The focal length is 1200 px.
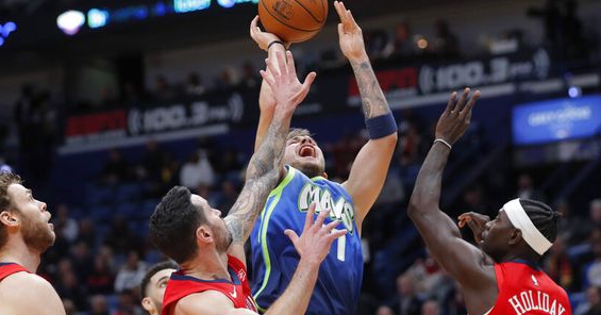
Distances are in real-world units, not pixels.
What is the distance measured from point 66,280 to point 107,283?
0.78 metres

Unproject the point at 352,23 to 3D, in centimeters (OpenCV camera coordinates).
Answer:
(26, -67, 602)

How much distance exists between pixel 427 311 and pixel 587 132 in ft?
20.5

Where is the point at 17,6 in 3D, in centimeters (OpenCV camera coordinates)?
(-532, -283, 2245)

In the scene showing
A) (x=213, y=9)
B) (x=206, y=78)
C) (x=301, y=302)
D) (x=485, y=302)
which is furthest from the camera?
(x=206, y=78)

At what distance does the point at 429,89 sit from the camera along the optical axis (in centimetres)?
1938

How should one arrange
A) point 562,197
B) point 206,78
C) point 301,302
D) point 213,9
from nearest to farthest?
point 301,302 → point 562,197 → point 213,9 → point 206,78

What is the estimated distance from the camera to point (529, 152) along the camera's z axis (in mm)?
18512

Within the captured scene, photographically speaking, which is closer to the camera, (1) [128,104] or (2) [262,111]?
(2) [262,111]

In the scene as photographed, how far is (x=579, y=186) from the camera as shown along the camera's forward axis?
664 inches

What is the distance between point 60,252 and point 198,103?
13.7ft

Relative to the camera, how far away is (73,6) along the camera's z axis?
70.8ft

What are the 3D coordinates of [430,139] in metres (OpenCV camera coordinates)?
(1.93, -0.26, 17.87)

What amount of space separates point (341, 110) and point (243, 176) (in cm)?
269

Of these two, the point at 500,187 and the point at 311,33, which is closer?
the point at 311,33

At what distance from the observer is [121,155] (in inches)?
854

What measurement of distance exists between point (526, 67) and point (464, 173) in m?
2.01

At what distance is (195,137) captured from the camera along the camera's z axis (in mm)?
21780

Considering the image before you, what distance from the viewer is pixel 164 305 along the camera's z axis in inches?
186

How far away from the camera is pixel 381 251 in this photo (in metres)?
16.6

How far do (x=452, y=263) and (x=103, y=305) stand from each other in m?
10.7

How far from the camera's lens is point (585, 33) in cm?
2033
